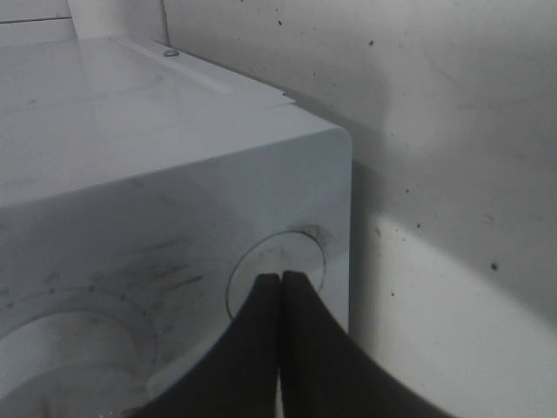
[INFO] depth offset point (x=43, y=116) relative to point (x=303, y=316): 5.4 centimetres.
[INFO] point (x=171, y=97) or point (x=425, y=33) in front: Point (x=425, y=33).
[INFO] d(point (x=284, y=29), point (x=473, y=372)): 14.8 centimetres.
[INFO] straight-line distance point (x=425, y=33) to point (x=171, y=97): 9.3 centimetres.
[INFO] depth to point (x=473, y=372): 13.5 centimetres.
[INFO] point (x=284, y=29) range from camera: 18.8 centimetres.
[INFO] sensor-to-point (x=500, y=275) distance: 11.8 centimetres.
